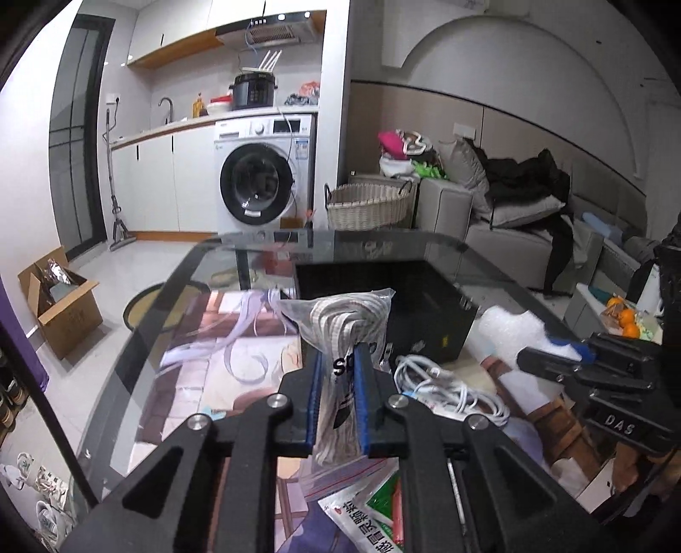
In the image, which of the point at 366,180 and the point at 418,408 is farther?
the point at 366,180

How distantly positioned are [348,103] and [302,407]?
1.860 m

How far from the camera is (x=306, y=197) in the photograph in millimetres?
1407

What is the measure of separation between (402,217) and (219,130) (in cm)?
117.9

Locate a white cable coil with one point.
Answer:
(447, 383)

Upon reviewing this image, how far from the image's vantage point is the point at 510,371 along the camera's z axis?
25.1 centimetres

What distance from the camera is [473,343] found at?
0.979ft

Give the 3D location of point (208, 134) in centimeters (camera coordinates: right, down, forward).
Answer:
(-83.3, -94.5, 132.2)

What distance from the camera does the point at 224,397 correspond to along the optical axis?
0.696 feet

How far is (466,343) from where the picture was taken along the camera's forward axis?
298mm

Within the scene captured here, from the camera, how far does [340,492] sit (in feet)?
0.418

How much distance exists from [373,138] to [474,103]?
34.94 inches

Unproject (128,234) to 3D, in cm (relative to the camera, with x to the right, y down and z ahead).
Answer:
(-183.1, -42.2, 169.5)

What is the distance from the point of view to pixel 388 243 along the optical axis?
2.042 feet

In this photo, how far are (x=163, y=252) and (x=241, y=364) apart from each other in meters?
1.795

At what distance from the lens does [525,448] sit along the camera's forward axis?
0.525 ft

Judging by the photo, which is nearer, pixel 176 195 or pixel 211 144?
pixel 211 144

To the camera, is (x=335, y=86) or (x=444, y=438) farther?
(x=335, y=86)
